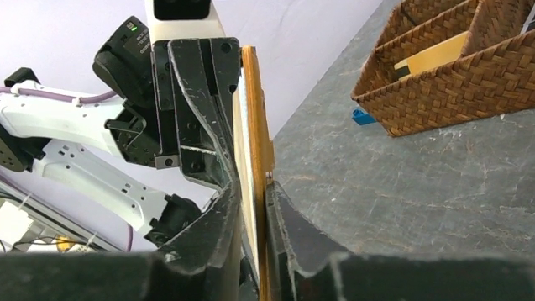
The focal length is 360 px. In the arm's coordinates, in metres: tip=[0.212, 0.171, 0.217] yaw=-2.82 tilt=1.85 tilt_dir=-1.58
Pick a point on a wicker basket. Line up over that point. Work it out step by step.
Wicker basket: pixel (517, 72)
Spot straight below the gripper: below the image
Offset right in the image ≈ 0.150 m
Offset up in the image ≈ 0.171 m
Image right, in the arm's axes = (cos(yaw), sin(yaw)) = (cos(-2.82), sin(-2.82)) = (-0.949, -0.316)
Image up, in the arm's axes = (-sin(yaw), cos(yaw)) = (0.316, -0.949)
Move = offset right × image right + offset up × image up = 0.150 × (-0.949, -0.316) + 0.171 × (0.316, -0.949) = (-0.088, -0.210) m
Target = tip + move = (0.212, 0.171) + (-0.088, -0.210) = (0.124, -0.039) m
Length of the move = √((-0.088)² + (-0.210)²) = 0.228 m
Lined up to begin with (within 0.02 m)? 0.228 ≥ 0.02, so no
